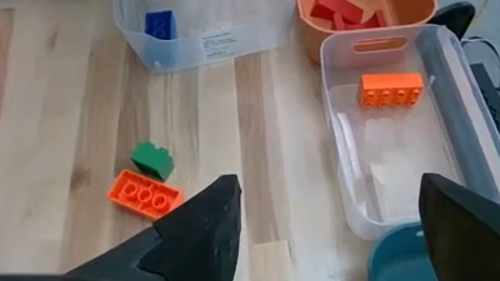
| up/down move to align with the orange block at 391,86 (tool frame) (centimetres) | down: 5.9 |
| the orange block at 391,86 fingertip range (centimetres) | 34.5 |
